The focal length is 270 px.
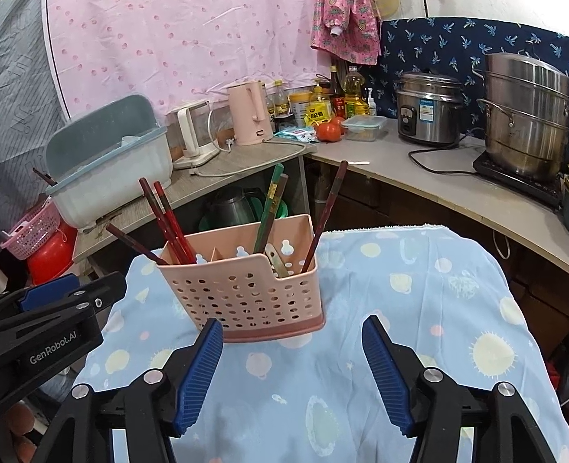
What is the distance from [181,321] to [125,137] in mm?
687

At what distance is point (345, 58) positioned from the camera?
107.4cm

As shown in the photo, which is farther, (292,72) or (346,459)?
(292,72)

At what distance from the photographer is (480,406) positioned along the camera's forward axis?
0.056m

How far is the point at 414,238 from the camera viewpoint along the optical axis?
445 millimetres

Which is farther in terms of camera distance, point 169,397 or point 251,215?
point 251,215

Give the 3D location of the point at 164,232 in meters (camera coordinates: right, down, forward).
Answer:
(-0.155, -0.002, 0.324)

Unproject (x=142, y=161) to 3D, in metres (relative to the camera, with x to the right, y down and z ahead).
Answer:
(-0.394, -0.203, 0.661)

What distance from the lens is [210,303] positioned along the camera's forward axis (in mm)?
315

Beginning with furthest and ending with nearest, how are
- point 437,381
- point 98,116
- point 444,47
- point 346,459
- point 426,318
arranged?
point 444,47, point 98,116, point 426,318, point 346,459, point 437,381

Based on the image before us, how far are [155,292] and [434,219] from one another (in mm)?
688

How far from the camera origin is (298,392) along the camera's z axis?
0.898 ft

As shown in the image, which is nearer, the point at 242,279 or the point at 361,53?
the point at 242,279

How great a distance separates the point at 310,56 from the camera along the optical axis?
1.102 meters

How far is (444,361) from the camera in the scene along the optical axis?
10.17 inches

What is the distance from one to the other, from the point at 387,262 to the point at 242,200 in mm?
627

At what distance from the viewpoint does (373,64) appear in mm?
1031

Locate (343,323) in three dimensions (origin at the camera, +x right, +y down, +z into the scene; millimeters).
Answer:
(81, 125, 346)

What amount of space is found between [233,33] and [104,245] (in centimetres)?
92.0

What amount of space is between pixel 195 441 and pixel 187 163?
2.713 feet

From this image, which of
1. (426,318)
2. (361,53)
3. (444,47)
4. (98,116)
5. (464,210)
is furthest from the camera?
(361,53)

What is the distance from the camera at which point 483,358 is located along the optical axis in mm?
240

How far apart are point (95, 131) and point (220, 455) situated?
0.942 metres
